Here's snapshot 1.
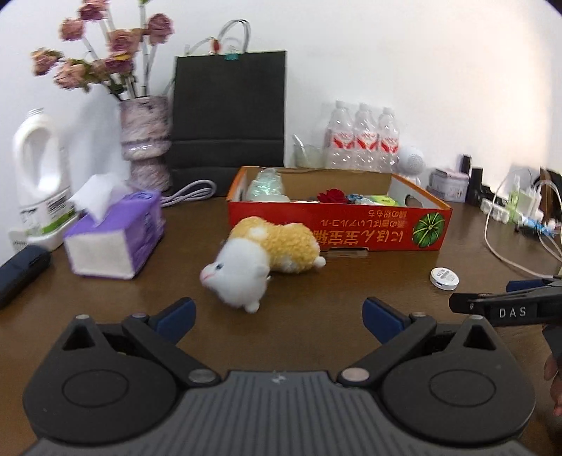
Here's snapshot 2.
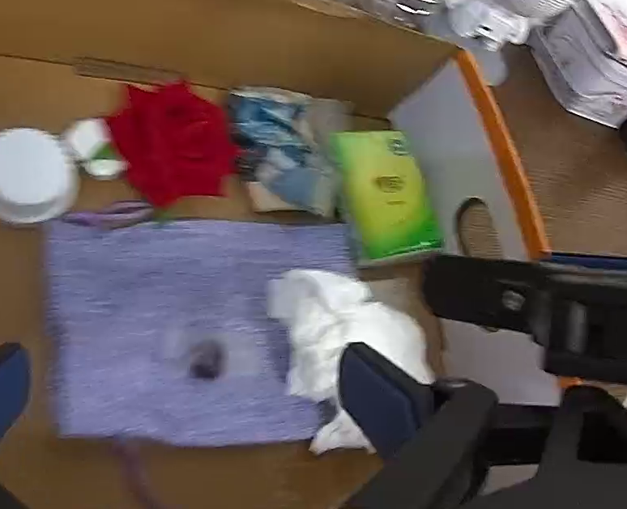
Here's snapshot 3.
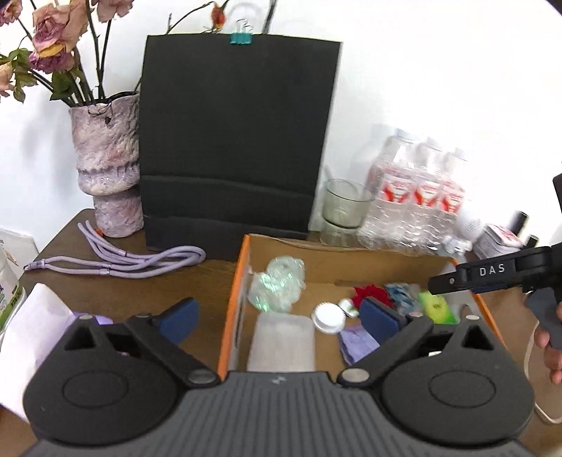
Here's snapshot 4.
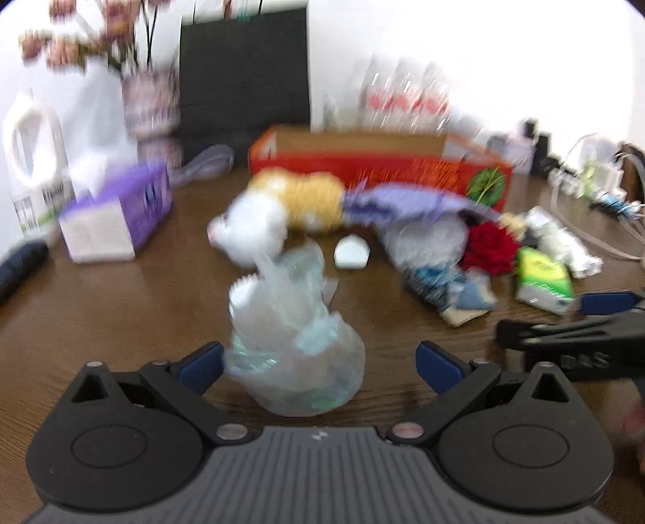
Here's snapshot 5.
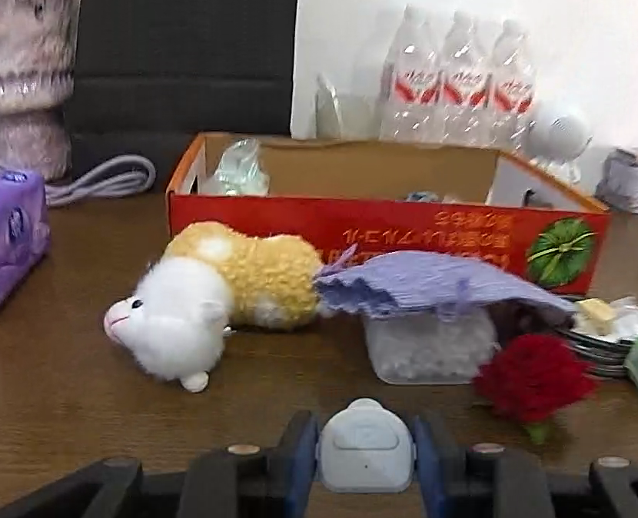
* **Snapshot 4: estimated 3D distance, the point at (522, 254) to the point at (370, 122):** 45.2 centimeters
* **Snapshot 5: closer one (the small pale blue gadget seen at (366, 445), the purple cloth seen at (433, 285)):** The small pale blue gadget
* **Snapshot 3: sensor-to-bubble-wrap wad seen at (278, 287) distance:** 30.1 centimeters
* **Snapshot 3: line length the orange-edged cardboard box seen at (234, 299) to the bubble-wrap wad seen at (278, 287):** 6.7 centimeters
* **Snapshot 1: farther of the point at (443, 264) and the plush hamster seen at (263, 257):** The point at (443, 264)
